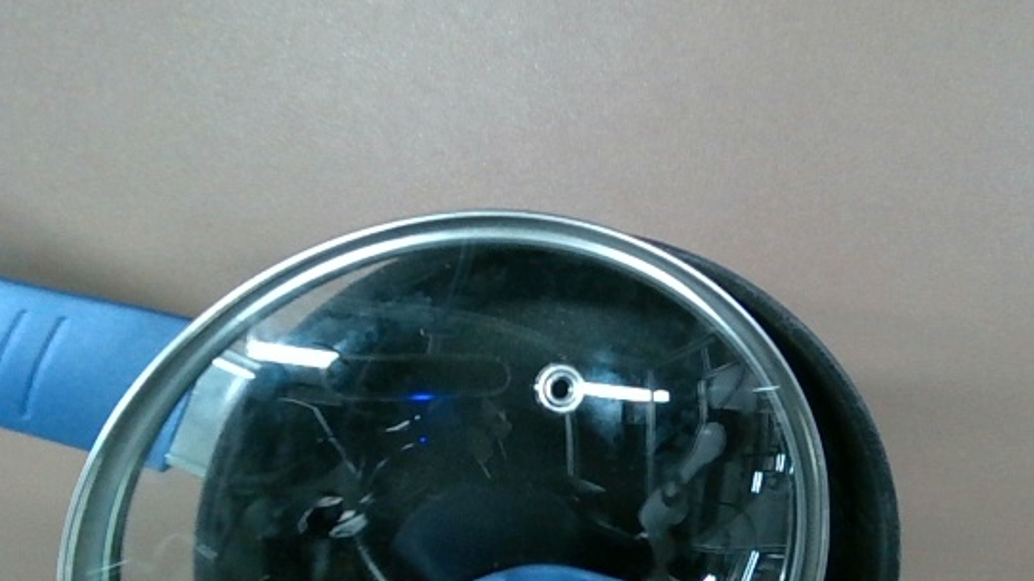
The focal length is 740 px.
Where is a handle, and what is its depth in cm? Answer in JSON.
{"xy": [56, 358], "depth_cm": 16.3}
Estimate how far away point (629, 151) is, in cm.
24.2
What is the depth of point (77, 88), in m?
0.229
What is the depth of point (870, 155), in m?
0.246
